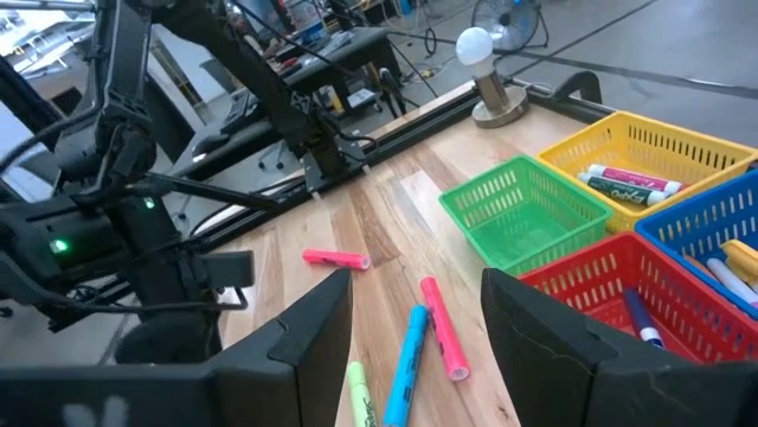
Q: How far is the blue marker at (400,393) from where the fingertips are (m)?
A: 0.246 m
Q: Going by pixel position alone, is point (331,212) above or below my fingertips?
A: above
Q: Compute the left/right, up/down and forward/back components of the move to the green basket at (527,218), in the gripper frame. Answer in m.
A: right: 0.158 m, down: 0.103 m and forward: 0.317 m
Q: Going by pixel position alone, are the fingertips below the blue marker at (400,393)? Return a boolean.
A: false
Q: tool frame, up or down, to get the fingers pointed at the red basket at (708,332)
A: down
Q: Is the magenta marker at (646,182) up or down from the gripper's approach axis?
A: down
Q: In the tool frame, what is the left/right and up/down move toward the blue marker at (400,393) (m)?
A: right: 0.006 m and down: 0.194 m
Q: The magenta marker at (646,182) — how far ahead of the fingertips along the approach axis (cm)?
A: 27.2 cm
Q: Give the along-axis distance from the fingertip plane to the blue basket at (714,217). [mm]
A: 183 mm
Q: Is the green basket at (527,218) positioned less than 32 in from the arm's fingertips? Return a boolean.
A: true
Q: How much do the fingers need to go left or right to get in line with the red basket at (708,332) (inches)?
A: right: 7.9 in
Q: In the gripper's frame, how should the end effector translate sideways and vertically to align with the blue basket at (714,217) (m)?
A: right: 0.251 m and down: 0.051 m
